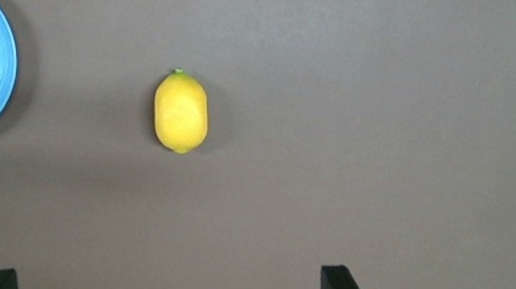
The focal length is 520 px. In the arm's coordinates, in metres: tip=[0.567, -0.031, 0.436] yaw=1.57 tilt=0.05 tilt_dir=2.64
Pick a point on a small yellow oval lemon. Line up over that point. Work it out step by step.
Small yellow oval lemon: pixel (182, 112)
Going straight down, the gripper lands at: (182, 118)
Gap right in the picture ~ 0.000 m
Gap up in the picture ~ 0.006 m
Picture right, in the arm's axes = (cos(yaw), sin(yaw)) = (cos(1.57), sin(1.57)) = (0.001, 1.000)
Picture up, in the arm's axes = (-sin(yaw), cos(yaw)) = (-1.000, 0.001)
Move = gap right * picture right + gap up * picture up = 0.000 * (0.001, 1.000) + 0.006 * (-1.000, 0.001) = (-0.006, 0.000) m
Target = tip + move = (0.567, -0.031) + (-0.006, 0.000) = (0.561, -0.031) m
Length of the move = sqrt((-0.006)**2 + 0.000**2) = 0.006 m
Lined up to begin with (within 0.02 m)? 0.006 < 0.02, so yes
